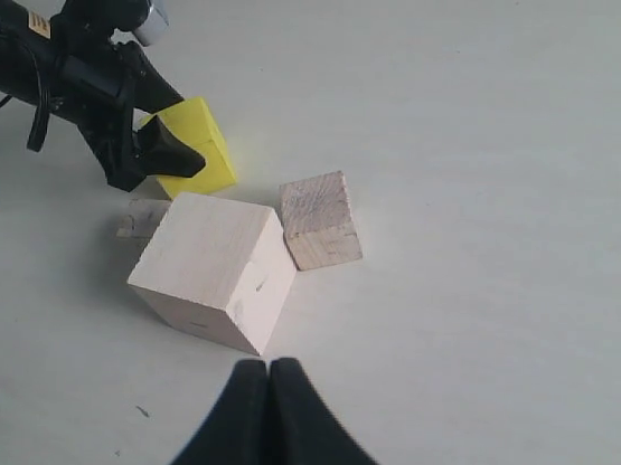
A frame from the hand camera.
Q1. If this photo were rotated 180 degrees, would the wood cube at (214,271) end up right of centre?
A1. yes

Q2. If this image loads line by line from the bottom up, which of the yellow cube at (189,120) or the wood cube at (214,271) appears on screen first?
A2. the wood cube

